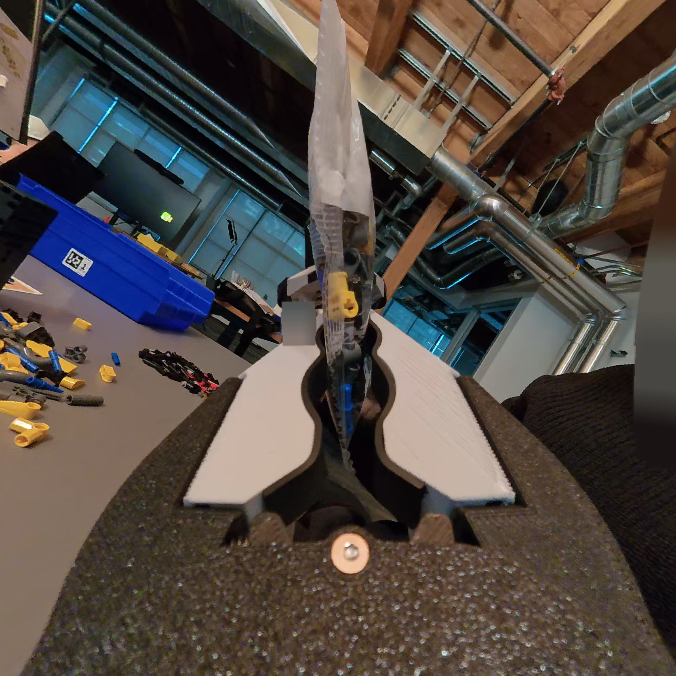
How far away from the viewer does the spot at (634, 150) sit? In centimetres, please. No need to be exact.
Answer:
242
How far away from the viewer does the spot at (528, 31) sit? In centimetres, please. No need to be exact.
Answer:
225
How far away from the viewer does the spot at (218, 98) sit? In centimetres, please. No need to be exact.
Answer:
450
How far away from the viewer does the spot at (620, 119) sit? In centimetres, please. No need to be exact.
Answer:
167
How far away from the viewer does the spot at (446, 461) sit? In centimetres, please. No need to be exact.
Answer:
7
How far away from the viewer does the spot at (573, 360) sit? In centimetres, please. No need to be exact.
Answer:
289
